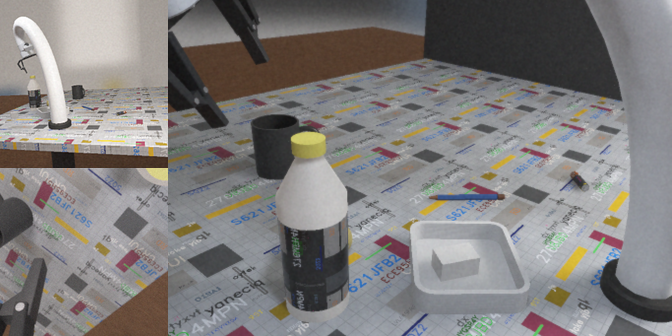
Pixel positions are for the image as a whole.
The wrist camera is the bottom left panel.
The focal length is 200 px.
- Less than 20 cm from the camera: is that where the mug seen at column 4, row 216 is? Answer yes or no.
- No.
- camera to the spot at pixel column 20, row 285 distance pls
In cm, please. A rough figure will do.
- 58 cm.
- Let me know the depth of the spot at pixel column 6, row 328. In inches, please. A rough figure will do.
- 85 in.
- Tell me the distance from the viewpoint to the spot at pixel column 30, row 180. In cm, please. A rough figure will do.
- 39 cm.
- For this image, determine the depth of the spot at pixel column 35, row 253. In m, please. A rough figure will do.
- 0.49 m.
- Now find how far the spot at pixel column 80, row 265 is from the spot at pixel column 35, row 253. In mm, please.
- 115 mm.
